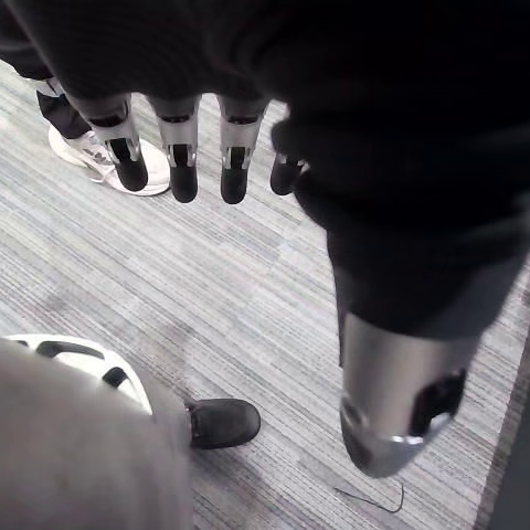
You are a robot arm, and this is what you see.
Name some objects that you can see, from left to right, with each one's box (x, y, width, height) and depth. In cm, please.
white sneaker: [49, 126, 121, 71], 69.9 cm
black shoe: [187, 399, 74, 50], 49.9 cm

